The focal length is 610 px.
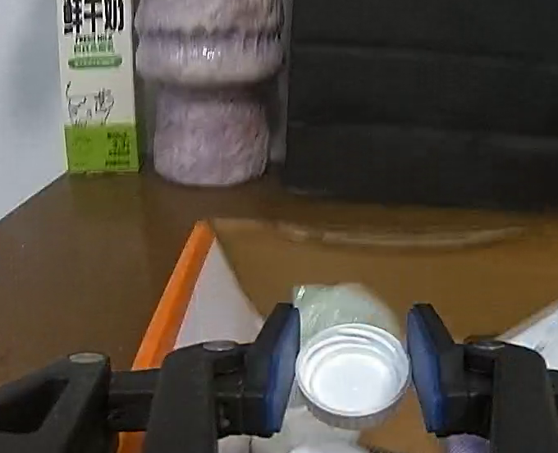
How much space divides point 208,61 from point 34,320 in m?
0.256

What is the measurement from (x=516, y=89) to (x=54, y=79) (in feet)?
1.643

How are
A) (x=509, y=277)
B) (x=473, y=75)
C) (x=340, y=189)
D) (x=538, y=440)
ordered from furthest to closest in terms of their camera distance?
(x=340, y=189), (x=473, y=75), (x=509, y=277), (x=538, y=440)

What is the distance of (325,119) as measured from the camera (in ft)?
1.652

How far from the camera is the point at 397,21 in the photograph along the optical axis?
0.464 meters

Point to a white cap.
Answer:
[353,378]

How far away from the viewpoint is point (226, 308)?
0.285 m

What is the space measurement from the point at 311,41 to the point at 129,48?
174 mm

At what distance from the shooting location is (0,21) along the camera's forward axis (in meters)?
0.650

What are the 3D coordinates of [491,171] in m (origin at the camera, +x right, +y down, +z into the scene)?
(0.176, -0.044, 0.487)

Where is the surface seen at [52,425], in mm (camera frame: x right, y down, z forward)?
(-32, 28, 79)

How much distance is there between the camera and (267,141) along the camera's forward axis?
22.24 inches

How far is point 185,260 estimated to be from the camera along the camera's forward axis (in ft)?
0.860

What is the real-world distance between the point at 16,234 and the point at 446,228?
0.342 metres

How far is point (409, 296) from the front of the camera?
1.008ft

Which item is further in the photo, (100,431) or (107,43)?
(107,43)

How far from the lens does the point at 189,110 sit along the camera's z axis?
1.726 feet
